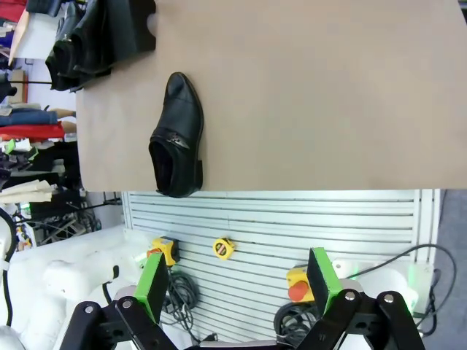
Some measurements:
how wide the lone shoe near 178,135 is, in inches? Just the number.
4.1
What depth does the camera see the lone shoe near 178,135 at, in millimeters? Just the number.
523
